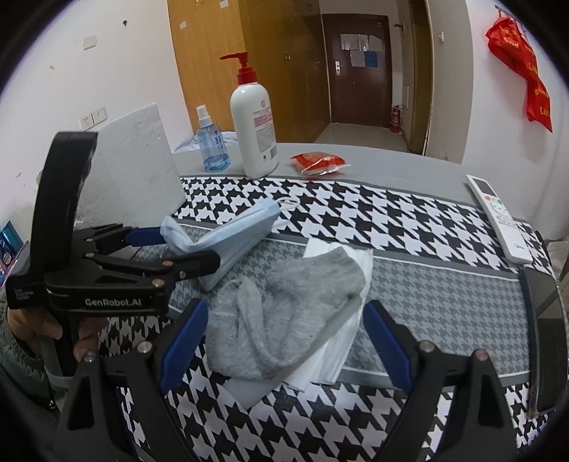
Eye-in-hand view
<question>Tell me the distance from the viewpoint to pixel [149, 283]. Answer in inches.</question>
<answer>4.0 inches</answer>
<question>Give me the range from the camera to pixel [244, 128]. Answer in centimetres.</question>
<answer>26.8 centimetres</answer>
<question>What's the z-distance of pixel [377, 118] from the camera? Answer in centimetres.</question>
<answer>293.3 centimetres</answer>
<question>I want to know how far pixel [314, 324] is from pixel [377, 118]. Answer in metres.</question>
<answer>3.816 metres</answer>
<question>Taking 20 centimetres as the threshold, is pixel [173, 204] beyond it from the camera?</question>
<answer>yes</answer>
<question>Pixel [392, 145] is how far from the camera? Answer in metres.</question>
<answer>2.356 metres</answer>
